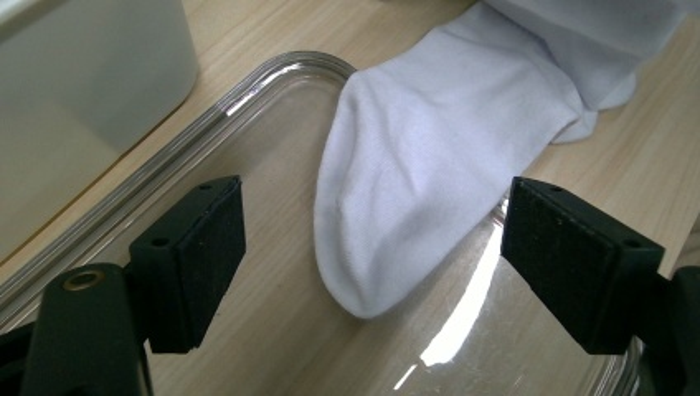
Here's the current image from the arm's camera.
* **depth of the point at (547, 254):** 8.2 centimetres
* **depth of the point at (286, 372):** 13.1 centimetres
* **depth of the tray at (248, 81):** 15.9 centimetres
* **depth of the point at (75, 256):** 13.0 centimetres
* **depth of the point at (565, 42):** 17.5 centimetres
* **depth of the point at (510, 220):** 9.5 centimetres
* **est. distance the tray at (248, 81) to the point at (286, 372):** 12.1 centimetres
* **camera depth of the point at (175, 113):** 15.1 centimetres
